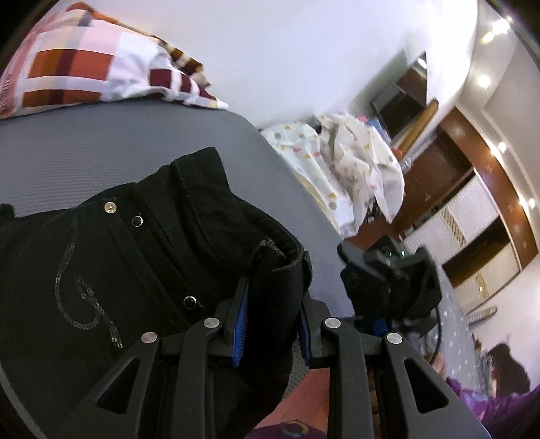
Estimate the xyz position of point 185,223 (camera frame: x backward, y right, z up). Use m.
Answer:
(-0.146, -0.064, 0.003)

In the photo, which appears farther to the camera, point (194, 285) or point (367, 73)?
point (367, 73)

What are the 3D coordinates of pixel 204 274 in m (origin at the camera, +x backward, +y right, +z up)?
(-0.137, -0.046, -0.032)

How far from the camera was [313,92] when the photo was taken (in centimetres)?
75.9

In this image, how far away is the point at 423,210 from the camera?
3.20 meters

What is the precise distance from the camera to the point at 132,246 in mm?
126

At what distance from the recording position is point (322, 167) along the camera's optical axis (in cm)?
82.2

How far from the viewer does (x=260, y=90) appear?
63.2 centimetres

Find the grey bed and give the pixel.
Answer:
(101, 135)

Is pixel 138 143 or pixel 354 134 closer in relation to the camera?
pixel 138 143

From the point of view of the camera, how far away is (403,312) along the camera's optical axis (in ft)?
0.48

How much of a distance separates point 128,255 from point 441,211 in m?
4.31

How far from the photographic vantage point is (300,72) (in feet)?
2.06

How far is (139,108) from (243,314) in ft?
1.40

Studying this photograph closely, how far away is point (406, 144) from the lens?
72.23 inches

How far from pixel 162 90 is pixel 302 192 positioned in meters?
0.40

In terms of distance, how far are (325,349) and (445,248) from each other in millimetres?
4317

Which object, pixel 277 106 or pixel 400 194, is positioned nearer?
pixel 277 106
